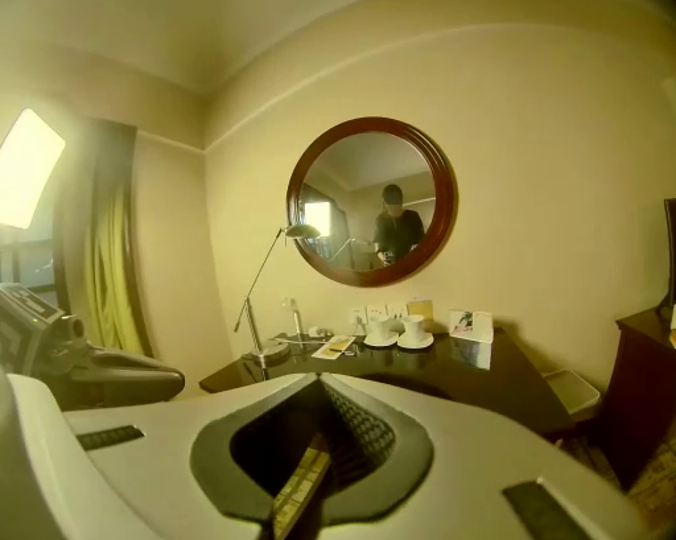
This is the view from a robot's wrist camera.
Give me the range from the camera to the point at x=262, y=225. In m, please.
~1.145 metres

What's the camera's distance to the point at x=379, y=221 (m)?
~0.879 metres

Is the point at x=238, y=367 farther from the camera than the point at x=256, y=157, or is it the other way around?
The point at x=256, y=157

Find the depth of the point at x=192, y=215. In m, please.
~1.213 metres

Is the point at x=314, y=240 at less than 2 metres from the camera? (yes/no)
Yes

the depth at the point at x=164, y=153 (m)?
~1.011 metres

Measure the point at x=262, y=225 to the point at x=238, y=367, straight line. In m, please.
~0.809 metres

